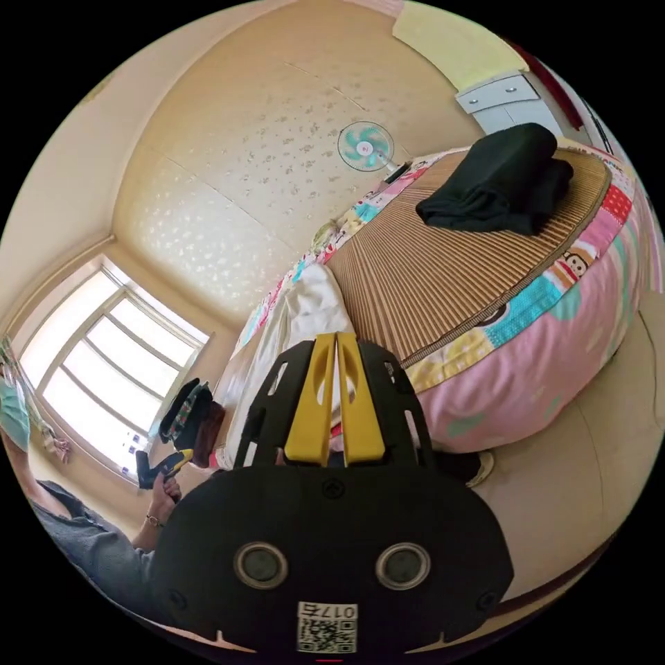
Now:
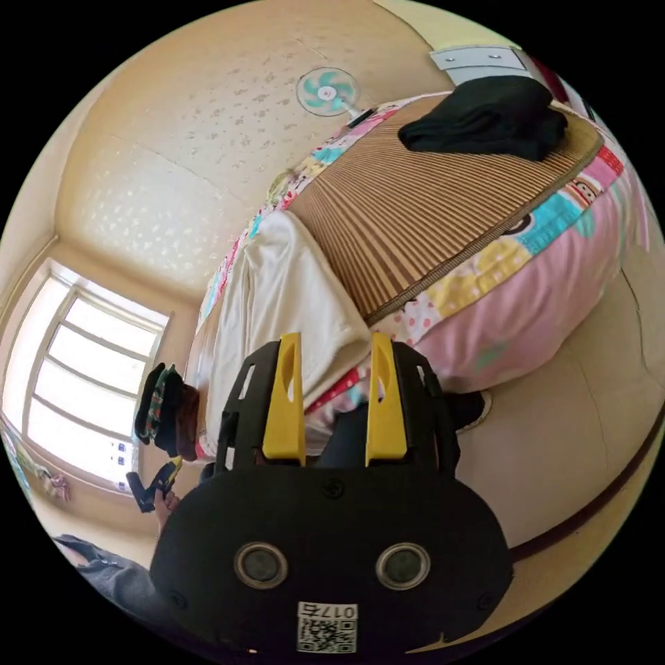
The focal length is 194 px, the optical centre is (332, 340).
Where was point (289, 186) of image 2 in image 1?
[330, 239]
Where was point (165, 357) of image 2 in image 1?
[199, 371]
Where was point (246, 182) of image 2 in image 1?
[293, 228]
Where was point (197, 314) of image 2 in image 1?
[235, 340]
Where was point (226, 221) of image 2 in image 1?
[272, 260]
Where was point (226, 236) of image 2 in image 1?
[272, 274]
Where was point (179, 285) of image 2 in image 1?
[222, 309]
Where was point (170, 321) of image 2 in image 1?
[209, 340]
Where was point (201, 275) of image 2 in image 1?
[246, 304]
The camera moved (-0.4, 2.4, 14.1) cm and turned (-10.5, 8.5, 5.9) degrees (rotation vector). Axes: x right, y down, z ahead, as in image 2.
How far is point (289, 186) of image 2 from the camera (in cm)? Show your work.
Same point in image 1: (330, 239)
Lens distortion: too large to triangulate
Depth ~ 93.1 cm
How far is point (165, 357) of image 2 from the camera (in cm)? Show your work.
Same point in image 1: (199, 371)
Lens distortion: too large to triangulate
Depth ~ 158.3 cm
